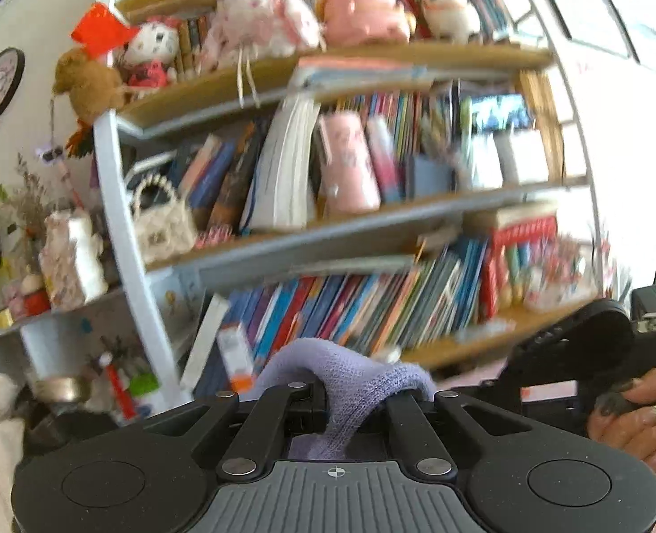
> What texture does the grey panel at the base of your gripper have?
It is ribbed with fine parallel vertical grooves.
> What's the difference between how far the surface at (409, 82) is and how far the lavender knit garment seen at (337, 383) is from the camera (inches)?
approx. 17.2 inches
> For this image, determine the depth of the surface at (604, 258). Report lengths in inches.
approx. 22.4 inches
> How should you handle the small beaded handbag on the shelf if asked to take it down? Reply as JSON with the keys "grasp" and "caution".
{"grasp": "close gently around the arched handle and lift straight up", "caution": "avoid snagging the beads or knocking the nearby books"}
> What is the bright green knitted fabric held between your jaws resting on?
The fabric is lavender, not green.
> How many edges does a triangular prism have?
Nine edges
> From where the camera is, is the surface at (469, 172) the more distant one compared to the surface at (330, 336)? Answer yes or no.
no
